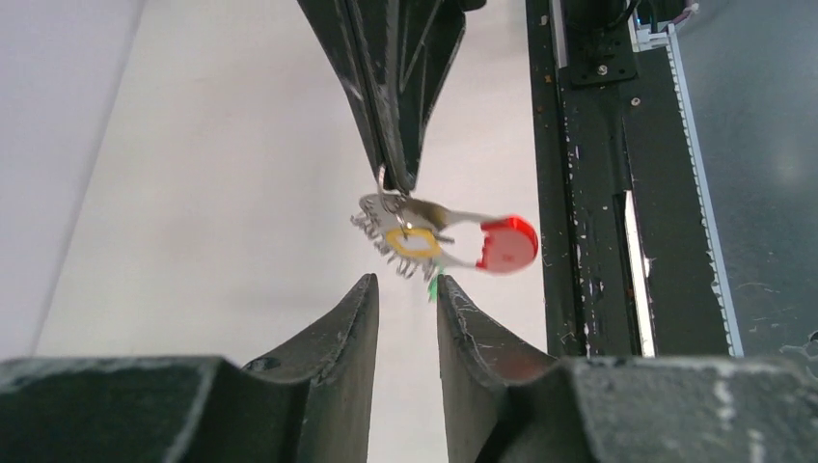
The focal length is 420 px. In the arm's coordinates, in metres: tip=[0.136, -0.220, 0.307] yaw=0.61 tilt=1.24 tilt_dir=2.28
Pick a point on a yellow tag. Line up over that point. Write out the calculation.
Yellow tag: at (413, 241)
Going straight down, the gripper lands at: (491, 345)
Offset right in the picture ≈ -0.006 m
Offset up in the picture ≈ 0.026 m
Picture right, in the arm's axes = (cos(yaw), sin(yaw)) = (cos(0.61), sin(0.61)) = (0.820, 0.573)
Picture up, in the arm's axes = (-sin(yaw), cos(yaw)) = (-0.573, 0.820)
Move = offset right * picture right + offset up * picture up = -0.006 * (0.820, 0.573) + 0.026 * (-0.573, 0.820) = (-0.020, 0.018) m
Goal = tip + move = (0.136, -0.220) + (-0.020, 0.018) = (0.116, -0.202) m
Distance to move = sqrt((-0.020)^2 + 0.018^2) = 0.027 m
Lined up before the move (within 0.02 m)? 0.027 >= 0.02, so no
